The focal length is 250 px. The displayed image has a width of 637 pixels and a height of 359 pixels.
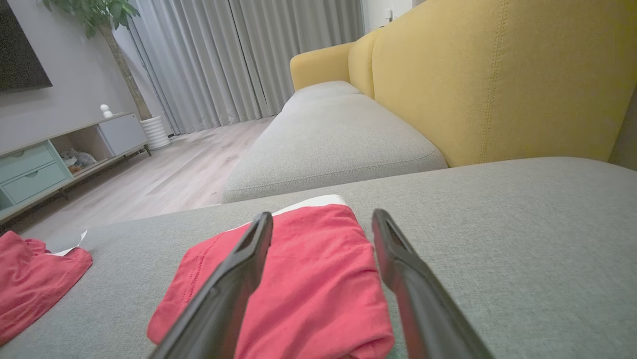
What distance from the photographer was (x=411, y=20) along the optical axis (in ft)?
2.52

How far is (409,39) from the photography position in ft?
2.48

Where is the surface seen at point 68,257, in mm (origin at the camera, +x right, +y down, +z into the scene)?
(-342, 78, 323)

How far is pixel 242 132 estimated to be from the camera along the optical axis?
2864 millimetres

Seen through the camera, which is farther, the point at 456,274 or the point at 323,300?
the point at 456,274

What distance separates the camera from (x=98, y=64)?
257.4 centimetres

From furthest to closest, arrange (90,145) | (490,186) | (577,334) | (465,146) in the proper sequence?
(90,145) → (465,146) → (490,186) → (577,334)

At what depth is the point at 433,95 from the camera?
24.83 inches

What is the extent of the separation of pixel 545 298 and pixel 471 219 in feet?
0.34

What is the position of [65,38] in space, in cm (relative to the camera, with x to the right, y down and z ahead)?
(-246.8, -157.6, 223.3)

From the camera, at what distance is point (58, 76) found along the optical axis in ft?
7.05

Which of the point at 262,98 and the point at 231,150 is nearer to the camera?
the point at 231,150

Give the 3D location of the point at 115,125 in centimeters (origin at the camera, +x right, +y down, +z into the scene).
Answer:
(-196.2, -71.3, 231.6)

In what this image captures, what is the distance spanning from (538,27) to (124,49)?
13.574ft

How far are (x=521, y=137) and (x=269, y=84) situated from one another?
3.47 metres

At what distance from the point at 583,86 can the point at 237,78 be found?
12.005 feet

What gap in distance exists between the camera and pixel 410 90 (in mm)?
798

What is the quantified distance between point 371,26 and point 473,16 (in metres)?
2.68

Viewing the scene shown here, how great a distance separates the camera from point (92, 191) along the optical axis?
200.2cm

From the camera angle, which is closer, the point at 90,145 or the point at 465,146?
the point at 465,146

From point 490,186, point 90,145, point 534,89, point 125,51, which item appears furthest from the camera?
point 125,51

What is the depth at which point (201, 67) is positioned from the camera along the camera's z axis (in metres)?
3.29

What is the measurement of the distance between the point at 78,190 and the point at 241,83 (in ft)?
7.41
